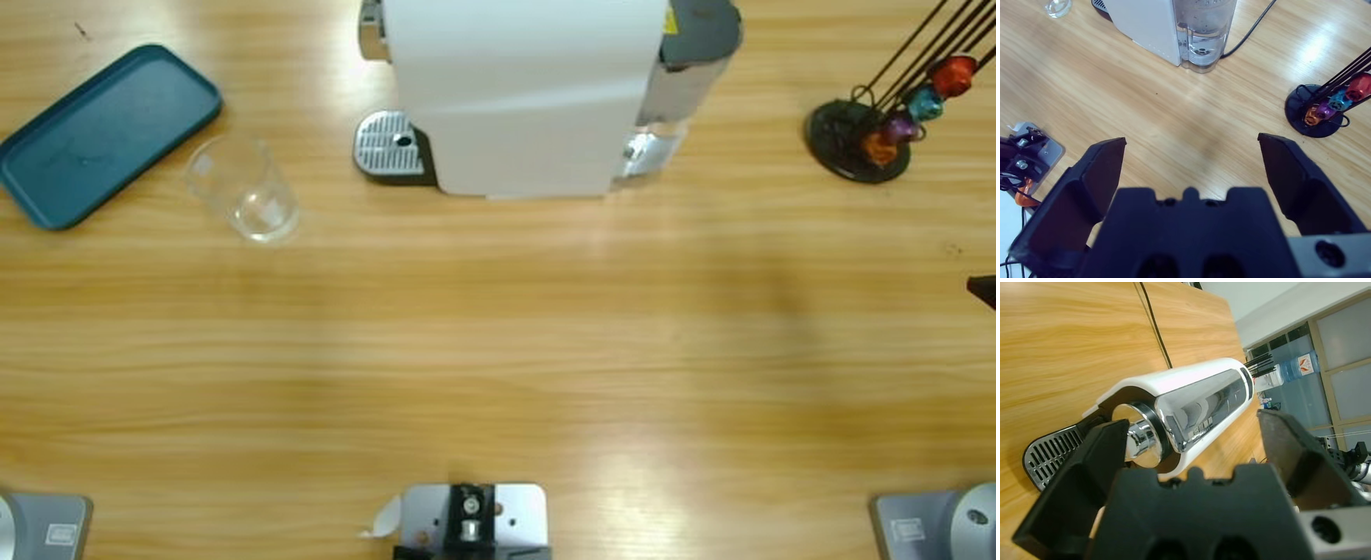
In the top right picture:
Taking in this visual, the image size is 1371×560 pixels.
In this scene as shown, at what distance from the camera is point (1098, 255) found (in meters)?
0.042

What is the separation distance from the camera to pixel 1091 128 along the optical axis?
34.6cm

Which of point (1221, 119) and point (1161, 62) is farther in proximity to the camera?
point (1161, 62)

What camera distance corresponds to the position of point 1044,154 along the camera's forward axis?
13.01 inches

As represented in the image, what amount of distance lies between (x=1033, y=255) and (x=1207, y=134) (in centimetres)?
30.6

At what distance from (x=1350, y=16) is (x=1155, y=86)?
1.600 feet

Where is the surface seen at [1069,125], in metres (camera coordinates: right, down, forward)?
(-0.246, -0.046, 0.349)

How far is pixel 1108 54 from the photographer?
380 mm

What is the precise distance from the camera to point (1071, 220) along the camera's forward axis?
6.9 centimetres

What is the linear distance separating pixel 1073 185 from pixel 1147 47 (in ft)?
1.253

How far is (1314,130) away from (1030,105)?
22.80 inches

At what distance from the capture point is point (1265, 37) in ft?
1.239

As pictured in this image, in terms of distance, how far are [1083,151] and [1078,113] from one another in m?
0.082

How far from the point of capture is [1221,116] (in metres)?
0.344

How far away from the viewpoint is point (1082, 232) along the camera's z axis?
0.075 metres

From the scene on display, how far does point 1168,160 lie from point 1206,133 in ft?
0.299

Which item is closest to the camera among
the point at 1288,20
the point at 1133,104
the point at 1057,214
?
the point at 1057,214

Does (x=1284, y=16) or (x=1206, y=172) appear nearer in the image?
(x=1206, y=172)

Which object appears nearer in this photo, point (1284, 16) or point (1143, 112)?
point (1143, 112)

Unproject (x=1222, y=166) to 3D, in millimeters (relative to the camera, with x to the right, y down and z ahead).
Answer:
(60, 36, 324)

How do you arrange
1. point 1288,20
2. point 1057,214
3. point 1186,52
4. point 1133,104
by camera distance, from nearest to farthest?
point 1057,214
point 1186,52
point 1133,104
point 1288,20

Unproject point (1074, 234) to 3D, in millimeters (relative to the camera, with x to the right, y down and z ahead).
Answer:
(-48, 36, 70)

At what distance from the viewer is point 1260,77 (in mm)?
359
